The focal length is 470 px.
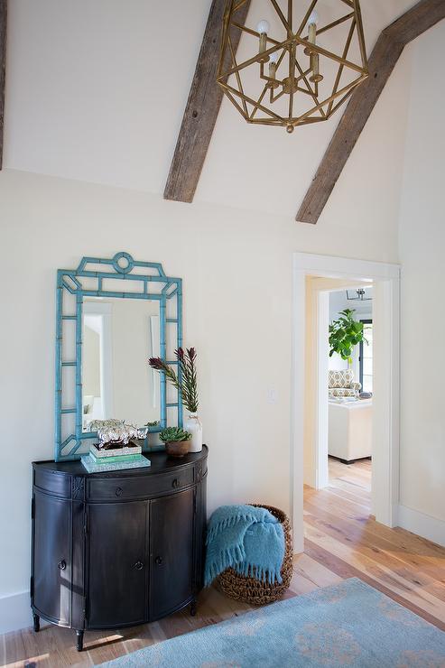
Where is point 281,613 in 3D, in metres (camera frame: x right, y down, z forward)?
(0.33, 1.57, 2.62)

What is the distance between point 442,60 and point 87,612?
3.80m

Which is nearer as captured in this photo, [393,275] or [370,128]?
[370,128]

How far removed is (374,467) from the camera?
13.2 ft

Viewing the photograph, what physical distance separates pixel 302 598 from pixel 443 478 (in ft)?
4.95

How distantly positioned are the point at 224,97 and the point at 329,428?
4295 mm

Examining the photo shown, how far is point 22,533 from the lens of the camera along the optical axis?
2502 mm

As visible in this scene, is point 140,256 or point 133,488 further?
point 140,256

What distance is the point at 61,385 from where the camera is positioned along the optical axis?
8.50 feet

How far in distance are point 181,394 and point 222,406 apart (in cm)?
35

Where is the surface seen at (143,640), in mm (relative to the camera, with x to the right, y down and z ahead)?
(-406, 1584, 2408)

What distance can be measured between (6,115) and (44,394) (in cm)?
146

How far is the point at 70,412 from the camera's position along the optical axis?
2607mm

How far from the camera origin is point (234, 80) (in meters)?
2.61

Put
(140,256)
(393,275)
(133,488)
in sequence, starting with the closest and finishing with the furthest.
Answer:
1. (133,488)
2. (140,256)
3. (393,275)

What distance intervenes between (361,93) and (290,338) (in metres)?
1.64

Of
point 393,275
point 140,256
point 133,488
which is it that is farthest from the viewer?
point 393,275

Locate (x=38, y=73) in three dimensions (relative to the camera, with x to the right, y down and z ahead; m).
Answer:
(-0.89, -1.26, 2.26)

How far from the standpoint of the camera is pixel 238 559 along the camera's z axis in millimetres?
2670

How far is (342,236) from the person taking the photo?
3.63m

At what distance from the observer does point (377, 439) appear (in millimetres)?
3992

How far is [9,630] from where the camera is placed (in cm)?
246
